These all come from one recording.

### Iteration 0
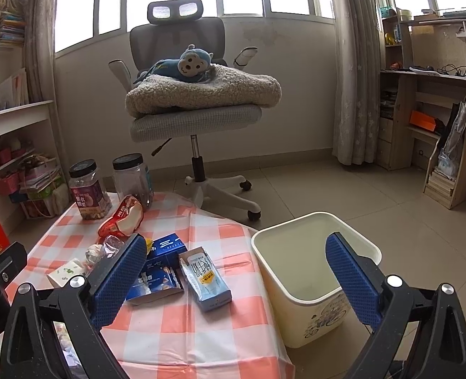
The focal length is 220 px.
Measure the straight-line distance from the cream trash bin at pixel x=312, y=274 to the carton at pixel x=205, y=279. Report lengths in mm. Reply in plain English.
Around 377 mm.
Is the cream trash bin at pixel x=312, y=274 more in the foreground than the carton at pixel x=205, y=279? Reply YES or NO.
NO
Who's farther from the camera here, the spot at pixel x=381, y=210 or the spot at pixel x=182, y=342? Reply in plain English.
The spot at pixel x=381, y=210 lies farther out.
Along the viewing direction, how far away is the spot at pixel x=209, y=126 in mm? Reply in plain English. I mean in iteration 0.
I'd estimate 681 mm.

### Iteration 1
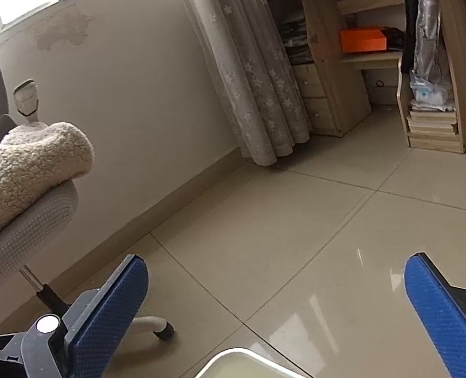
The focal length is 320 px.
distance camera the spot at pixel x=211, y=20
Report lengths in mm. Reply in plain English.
About 1065 mm.
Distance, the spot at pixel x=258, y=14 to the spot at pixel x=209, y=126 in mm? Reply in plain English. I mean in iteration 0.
I'd say 1112 mm.

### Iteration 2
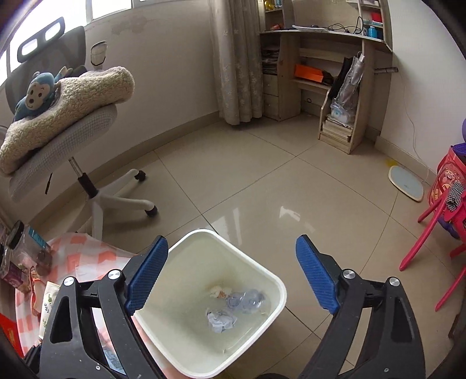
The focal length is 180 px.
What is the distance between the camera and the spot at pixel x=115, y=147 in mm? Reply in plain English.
1010 mm from the camera.

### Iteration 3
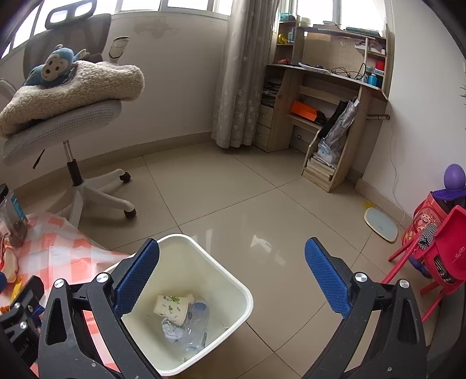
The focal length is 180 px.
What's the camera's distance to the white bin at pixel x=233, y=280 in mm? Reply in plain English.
Approximately 281 mm.

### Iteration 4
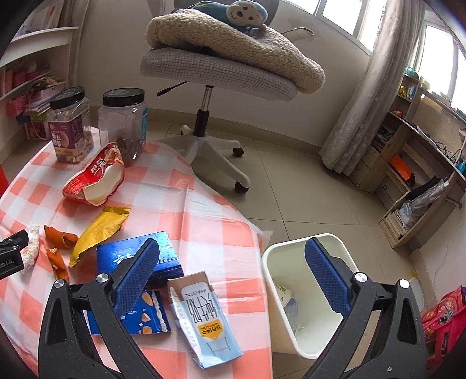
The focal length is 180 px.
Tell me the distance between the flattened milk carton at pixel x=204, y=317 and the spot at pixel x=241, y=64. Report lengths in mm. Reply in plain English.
About 507 mm, straight-line.
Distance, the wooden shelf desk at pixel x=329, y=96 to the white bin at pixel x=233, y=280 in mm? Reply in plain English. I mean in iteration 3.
Roughly 1337 mm in a straight line.
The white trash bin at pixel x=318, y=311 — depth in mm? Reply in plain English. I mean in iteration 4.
Roughly 367 mm.
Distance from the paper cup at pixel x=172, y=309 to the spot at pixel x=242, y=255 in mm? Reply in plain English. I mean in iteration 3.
Roughly 334 mm.
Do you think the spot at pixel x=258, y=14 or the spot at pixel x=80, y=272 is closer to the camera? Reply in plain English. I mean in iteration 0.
The spot at pixel x=80, y=272 is nearer the lens.
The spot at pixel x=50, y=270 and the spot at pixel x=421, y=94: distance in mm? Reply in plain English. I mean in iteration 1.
Roughly 1634 mm in a straight line.
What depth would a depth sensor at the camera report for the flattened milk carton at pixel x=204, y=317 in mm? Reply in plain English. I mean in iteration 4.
Around 165 mm.
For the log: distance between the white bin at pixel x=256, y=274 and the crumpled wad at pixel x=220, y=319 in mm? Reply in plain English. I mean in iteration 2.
Roughly 216 mm in a straight line.
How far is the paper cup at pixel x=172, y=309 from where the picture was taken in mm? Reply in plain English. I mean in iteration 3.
That's 360 mm.
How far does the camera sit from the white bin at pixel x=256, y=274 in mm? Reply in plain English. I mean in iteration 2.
It's 287 mm away.
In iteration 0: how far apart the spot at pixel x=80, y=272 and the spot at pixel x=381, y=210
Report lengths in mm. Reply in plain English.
Approximately 1186 mm.
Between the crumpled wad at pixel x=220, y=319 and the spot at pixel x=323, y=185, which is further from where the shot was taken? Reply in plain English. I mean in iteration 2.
The spot at pixel x=323, y=185, I'd say.
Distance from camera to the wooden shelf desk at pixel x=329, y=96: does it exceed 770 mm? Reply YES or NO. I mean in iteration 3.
YES
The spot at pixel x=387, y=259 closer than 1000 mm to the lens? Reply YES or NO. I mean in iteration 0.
YES
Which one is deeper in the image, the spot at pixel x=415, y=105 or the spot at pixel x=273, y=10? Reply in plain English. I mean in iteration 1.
It would be the spot at pixel x=273, y=10.
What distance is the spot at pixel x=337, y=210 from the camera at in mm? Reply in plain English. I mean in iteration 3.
The spot at pixel x=337, y=210 sits about 898 mm away.
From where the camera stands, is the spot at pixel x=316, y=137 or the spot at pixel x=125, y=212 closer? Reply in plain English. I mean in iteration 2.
The spot at pixel x=125, y=212 sits closer.
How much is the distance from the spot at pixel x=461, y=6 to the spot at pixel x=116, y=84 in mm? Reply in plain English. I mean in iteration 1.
Around 1363 mm.
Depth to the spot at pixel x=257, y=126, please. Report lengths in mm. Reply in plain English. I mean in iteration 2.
Somewhere near 1250 mm.
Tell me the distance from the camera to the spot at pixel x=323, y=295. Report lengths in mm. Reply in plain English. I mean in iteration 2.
I'd say 68 mm.
